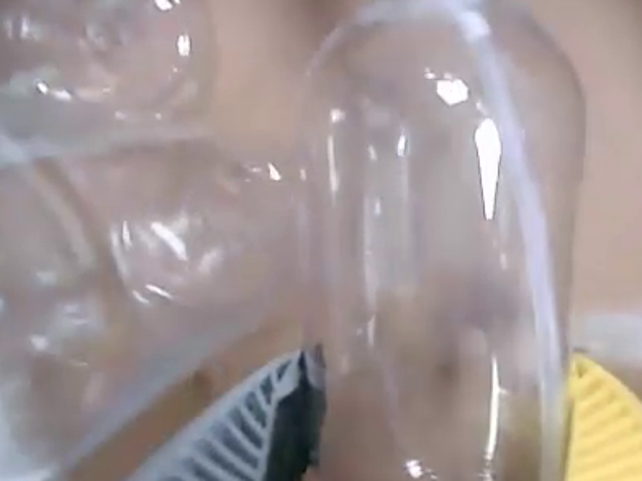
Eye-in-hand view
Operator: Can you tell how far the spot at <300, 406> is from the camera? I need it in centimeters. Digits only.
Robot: 11.3
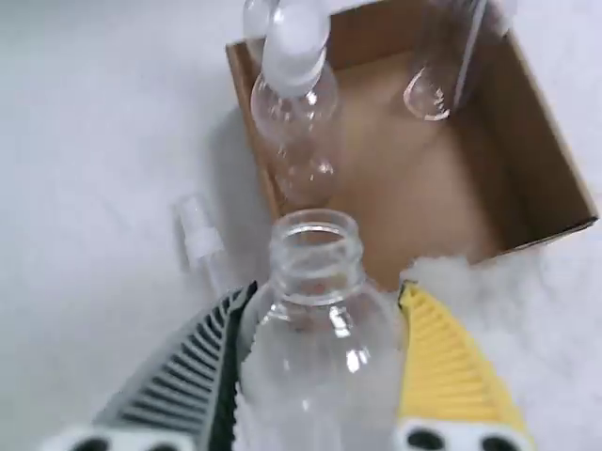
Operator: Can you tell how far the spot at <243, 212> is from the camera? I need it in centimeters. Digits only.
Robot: 25.6
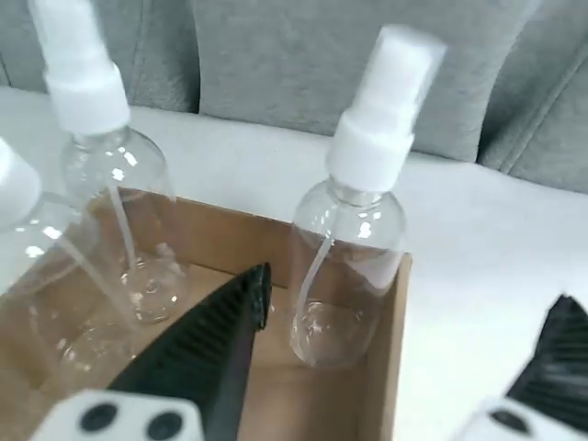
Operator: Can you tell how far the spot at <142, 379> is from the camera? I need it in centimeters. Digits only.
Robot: 8.4
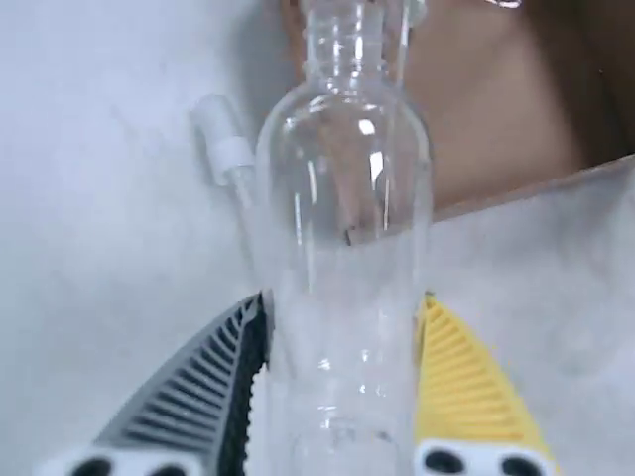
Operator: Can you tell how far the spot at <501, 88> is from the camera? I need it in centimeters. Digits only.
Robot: 21.9
